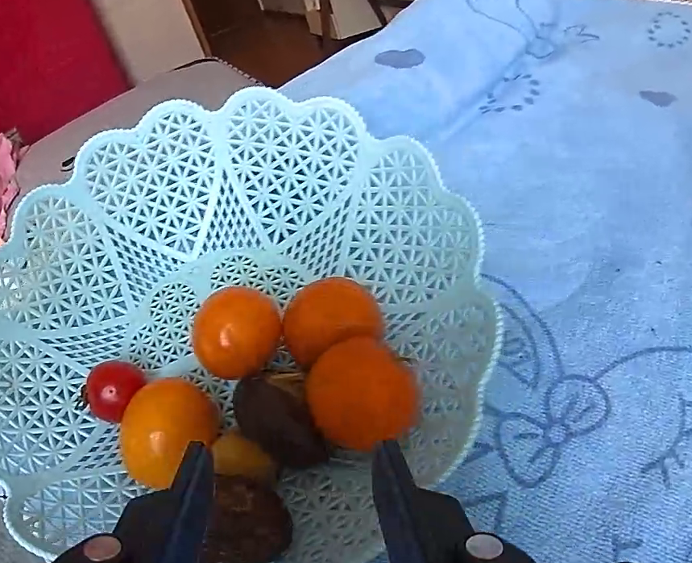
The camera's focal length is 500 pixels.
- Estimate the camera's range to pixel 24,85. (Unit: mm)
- It's 2474 millimetres away.
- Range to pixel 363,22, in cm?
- About 285.9 centimetres from the camera.
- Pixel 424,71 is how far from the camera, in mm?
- 313 millimetres.
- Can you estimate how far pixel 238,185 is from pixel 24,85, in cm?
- 319.6 centimetres
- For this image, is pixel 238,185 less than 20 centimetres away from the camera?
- no
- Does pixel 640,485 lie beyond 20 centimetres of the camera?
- no
